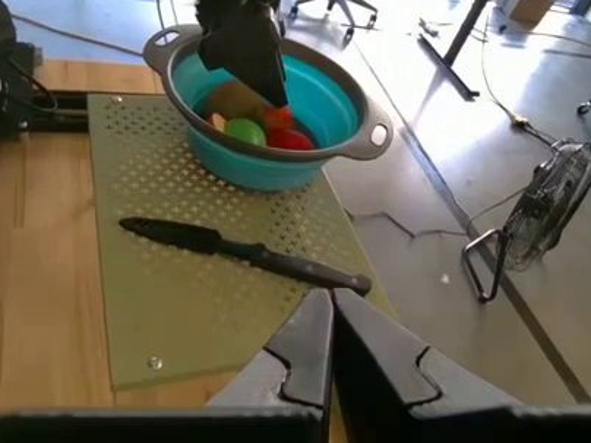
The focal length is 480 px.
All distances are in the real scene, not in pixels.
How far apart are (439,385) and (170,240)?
13.63 inches

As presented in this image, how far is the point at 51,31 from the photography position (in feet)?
7.690

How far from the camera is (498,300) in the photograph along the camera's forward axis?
6.185ft

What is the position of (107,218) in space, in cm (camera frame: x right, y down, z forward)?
(-15.6, -0.2, 39.0)

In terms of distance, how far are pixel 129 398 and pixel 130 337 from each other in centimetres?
14.9

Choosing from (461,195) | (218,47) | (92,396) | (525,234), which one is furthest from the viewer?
(461,195)

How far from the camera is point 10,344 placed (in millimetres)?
447

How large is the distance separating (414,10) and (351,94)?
3.786 meters

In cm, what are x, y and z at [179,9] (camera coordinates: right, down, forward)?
(-69.8, -127.6, 283.0)

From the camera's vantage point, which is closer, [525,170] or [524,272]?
[524,272]

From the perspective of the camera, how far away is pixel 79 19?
2496 mm

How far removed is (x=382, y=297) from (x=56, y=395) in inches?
12.17

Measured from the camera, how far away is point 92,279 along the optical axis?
0.517 metres

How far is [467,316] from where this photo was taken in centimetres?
177.9

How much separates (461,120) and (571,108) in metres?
1.107

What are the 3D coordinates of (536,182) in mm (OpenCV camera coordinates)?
(883, -145, 1732)

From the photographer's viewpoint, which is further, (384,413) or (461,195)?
(461,195)

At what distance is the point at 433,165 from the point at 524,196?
0.704 m

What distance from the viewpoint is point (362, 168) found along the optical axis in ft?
7.296

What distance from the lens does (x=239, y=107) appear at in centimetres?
47.5

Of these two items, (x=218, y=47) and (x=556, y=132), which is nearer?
(x=218, y=47)

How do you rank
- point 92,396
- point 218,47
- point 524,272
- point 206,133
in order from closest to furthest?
point 218,47 < point 206,133 < point 92,396 < point 524,272

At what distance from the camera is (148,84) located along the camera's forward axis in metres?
0.783
